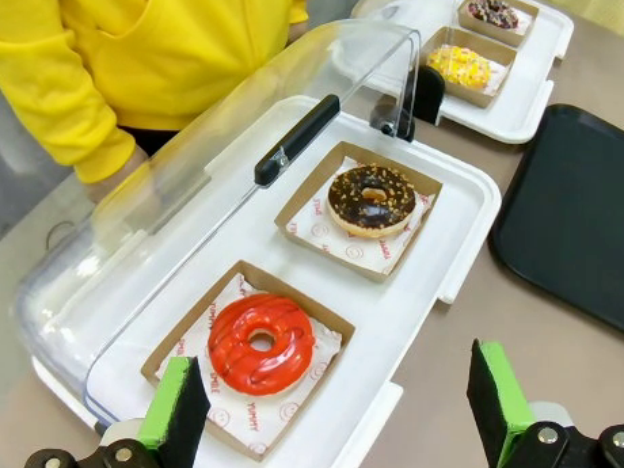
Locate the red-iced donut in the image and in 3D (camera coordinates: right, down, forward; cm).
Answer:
(261, 345), at (-4.4, 9.6, 41.7)

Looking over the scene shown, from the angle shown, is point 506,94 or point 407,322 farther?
point 506,94

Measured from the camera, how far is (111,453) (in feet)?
0.301

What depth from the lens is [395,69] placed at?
471 mm

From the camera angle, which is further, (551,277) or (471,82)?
(471,82)

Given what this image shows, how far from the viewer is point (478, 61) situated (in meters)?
0.679

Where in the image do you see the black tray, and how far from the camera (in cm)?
[597,220], 54.3 cm

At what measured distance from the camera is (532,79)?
70.1cm

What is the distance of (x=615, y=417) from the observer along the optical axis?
0.397 m

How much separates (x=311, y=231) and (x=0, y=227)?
1695 mm

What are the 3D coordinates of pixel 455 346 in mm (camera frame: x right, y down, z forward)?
(136, 108, 447)

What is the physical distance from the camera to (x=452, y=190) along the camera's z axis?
55.1cm

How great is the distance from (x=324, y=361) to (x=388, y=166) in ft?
0.787

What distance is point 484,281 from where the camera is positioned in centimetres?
49.2

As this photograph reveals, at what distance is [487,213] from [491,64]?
0.326 m

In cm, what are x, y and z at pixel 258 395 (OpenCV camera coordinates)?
(-4.4, 13.3, 39.0)

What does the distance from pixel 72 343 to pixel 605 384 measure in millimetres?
527

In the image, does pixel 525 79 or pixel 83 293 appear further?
pixel 525 79

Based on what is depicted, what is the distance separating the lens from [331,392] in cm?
41.3
